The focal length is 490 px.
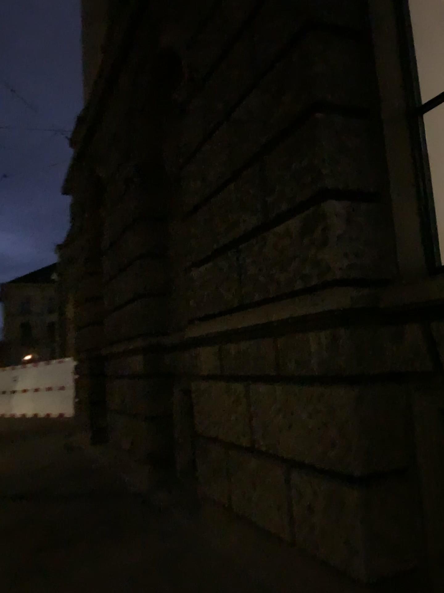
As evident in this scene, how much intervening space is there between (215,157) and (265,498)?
103 inches

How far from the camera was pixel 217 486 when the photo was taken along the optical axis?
4.08m

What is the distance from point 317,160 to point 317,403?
140 centimetres

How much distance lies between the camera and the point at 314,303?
9.49 ft

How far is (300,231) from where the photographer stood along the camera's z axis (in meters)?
3.00

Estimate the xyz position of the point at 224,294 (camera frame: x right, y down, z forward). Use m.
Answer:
(0.03, 0.03, 3.90)

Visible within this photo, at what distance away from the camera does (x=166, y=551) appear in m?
3.93

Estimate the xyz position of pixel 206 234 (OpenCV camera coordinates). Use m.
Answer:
(-0.13, -0.48, 4.21)

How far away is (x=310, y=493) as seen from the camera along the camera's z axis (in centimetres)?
288

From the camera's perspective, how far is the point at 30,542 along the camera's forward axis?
4293 mm

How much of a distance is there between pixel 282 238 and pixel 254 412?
1236mm

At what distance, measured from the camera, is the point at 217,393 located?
13.3 ft

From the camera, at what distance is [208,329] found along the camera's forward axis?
4.11 metres

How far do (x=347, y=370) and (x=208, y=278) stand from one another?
5.82 feet

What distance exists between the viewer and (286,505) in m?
3.09

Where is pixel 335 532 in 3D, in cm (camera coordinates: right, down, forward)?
(61, 129, 262)
